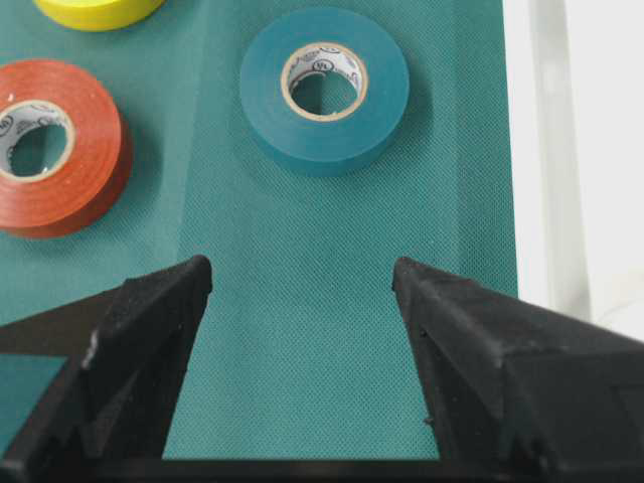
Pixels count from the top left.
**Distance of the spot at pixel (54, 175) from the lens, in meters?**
About 0.264 m from the camera.

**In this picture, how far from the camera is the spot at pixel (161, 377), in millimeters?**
It's 126 mm away.

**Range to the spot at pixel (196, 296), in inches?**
I'd estimate 5.6 in.

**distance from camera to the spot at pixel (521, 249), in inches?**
I'd estimate 9.2 in.

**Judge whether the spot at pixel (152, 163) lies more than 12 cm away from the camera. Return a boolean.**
true

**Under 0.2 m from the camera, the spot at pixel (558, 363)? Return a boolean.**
true

